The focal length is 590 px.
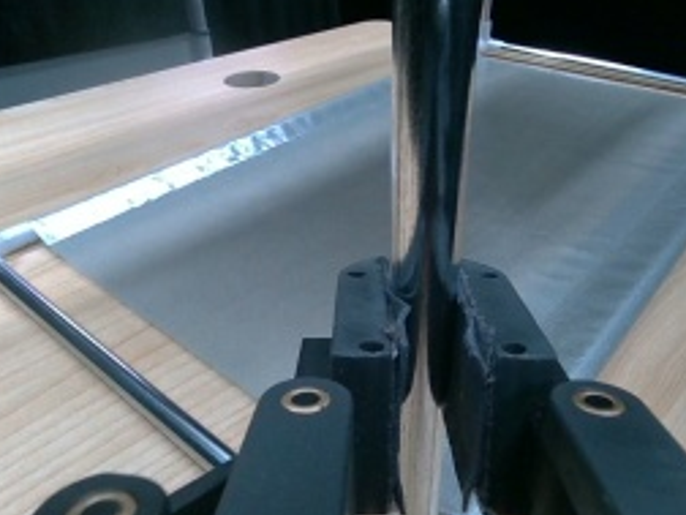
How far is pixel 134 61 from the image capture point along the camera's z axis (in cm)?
170.8

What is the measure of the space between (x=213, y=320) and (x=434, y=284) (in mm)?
178

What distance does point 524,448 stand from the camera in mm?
77

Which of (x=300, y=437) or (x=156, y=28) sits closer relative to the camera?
(x=300, y=437)

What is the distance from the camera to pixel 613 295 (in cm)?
25.8

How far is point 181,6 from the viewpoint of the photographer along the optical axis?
1.740 metres

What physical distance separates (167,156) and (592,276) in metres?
0.275

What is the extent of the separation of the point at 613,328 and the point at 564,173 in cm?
15.0

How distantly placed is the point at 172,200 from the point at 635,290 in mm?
249

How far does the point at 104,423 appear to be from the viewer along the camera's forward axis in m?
0.206

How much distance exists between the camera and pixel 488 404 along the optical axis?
2.98 inches

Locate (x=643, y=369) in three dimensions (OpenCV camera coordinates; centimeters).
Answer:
(11.4, 4.3, 22.0)

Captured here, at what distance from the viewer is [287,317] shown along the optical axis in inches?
9.95

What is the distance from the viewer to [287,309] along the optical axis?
257 millimetres

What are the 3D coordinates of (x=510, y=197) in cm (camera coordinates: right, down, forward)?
(9.6, -3.4, 33.8)

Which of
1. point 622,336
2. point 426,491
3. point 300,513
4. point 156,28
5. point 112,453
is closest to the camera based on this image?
point 300,513

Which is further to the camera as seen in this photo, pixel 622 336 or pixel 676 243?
pixel 676 243

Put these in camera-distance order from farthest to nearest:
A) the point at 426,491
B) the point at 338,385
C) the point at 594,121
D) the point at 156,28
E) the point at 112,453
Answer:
1. the point at 156,28
2. the point at 594,121
3. the point at 112,453
4. the point at 426,491
5. the point at 338,385

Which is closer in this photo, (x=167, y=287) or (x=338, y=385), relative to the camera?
(x=338, y=385)

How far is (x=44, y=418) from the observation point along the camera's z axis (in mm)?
210

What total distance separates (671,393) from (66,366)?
228 millimetres

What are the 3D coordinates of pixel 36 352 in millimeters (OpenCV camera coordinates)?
(-123, 38, 238)

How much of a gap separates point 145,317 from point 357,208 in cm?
13.0
